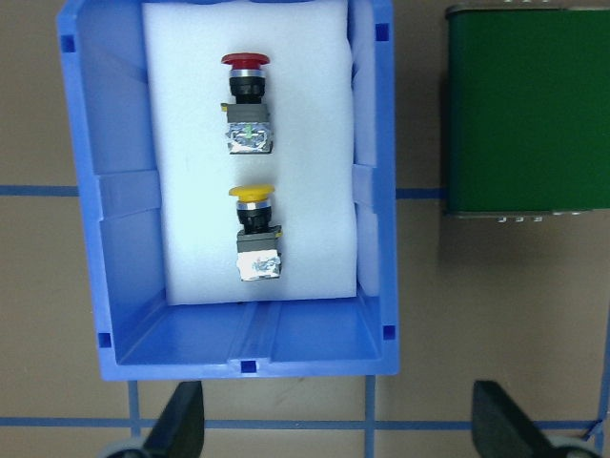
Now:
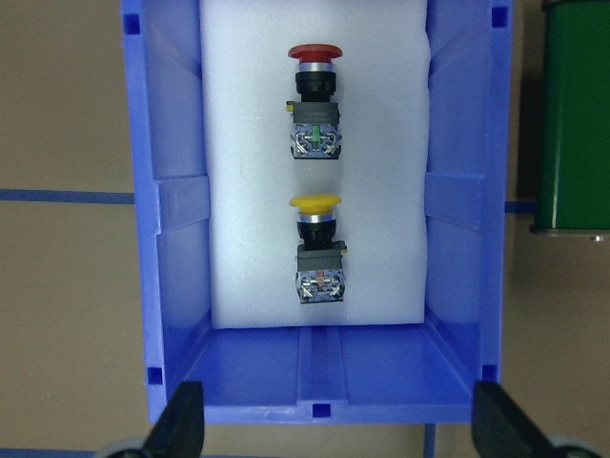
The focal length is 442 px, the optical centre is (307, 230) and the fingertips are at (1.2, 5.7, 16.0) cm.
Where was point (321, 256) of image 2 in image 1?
[258, 238]
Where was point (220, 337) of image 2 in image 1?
[174, 312]
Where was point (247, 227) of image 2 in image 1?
[195, 215]
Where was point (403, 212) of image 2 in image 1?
[334, 199]
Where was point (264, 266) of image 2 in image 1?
[212, 249]
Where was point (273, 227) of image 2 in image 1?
[219, 214]
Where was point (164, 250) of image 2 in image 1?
[108, 235]
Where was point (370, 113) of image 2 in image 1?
[300, 112]
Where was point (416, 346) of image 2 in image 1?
[345, 315]
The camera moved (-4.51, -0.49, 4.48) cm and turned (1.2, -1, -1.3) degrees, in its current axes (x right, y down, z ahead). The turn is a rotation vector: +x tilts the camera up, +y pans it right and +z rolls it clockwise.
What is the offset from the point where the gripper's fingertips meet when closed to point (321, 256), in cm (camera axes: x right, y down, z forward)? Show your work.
Same point in image 1: (258, 238)
Lens distortion: small
Corrected for the turn = (258, 238) rotated by (-1.2, 1, 1.3) degrees = (265, 246)
Disparity in x = 265 - 321 = -56 px
Pixels from centre = 265 - 307 = -42 px
Depth = (focal length × move right - pixels from centre × move ahead) / disparity = (442 × (-4.51) - (-42) × 4.48) / (-56) = (-1993.42 - (-188.16)) / (-56) = -1805.26 / (-56) = 32.2 cm
Right of the camera = (x - centre x) × depth / focal length = (321 - 307) × 32.2 / 442 = 1.0 cm
Down from the camera = (y - centre y) × depth / focal length = (256 - 230) × 32.2 / 442 = 1.9 cm
Offset = (right, down, depth) - fingertips = (1.0, 1.9, 32.2) - (1.2, 5.7, 16.0) = (-0.2, -3.8, 16.2) cm
Between the fingers? no
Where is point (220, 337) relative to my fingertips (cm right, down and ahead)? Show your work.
Same point in image 1: (174, 312)
Lens distortion: small
Corrected for the turn = (174, 312) rotated by (-1.2, 1, 1.3) degrees = (180, 318)
Disparity in x = 180 - 220 = -40 px
Pixels from centre = 180 - 307 = -127 px
Depth = (focal length × move right - pixels from centre × move ahead) / disparity = (442 × (-4.51) - (-127) × 4.48) / (-40) = (-1993.42 - (-568.96)) / (-40) = -1424.46 / (-40) = 35.6 cm
Right of the camera = (x - centre x) × depth / focal length = (220 - 307) × 35.6 / 442 = -7.0 cm
Down from the camera = (y - centre y) × depth / focal length = (337 - 230) × 35.6 / 442 = 8.6 cm
Offset = (right, down, depth) - fingertips = (-7.0, 8.6, 35.6) - (1.2, 5.7, 16.0) = (-8.2, 2.9, 19.6) cm
Between the fingers? no
